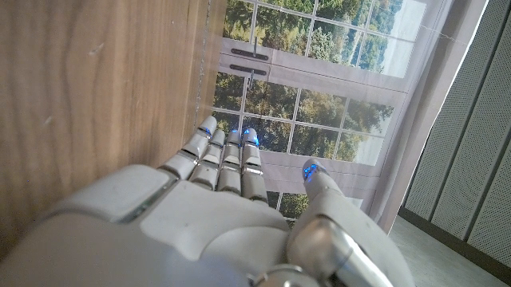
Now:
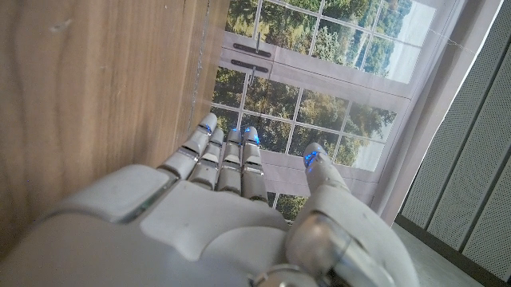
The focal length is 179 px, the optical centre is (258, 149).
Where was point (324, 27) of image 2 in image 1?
[318, 28]
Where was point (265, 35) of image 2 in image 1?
[262, 39]
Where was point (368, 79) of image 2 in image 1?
[364, 76]
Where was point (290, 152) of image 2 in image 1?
[291, 151]
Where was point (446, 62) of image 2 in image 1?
[440, 55]
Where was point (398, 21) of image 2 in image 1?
[390, 18]
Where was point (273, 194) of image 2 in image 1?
[276, 193]
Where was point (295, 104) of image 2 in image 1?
[294, 104]
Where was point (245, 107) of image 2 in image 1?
[245, 109]
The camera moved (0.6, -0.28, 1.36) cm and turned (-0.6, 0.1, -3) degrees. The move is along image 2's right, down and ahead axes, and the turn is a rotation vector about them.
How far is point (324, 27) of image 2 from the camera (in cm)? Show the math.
Match in image 1: (318, 28)
Lens distortion: small, but non-square pixels can throw off triangulation
Estimated depth ≈ 58.8 cm
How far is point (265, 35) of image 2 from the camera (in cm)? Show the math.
Match in image 1: (262, 39)
Lens distortion: small, but non-square pixels can throw off triangulation
Estimated depth ≈ 57.5 cm
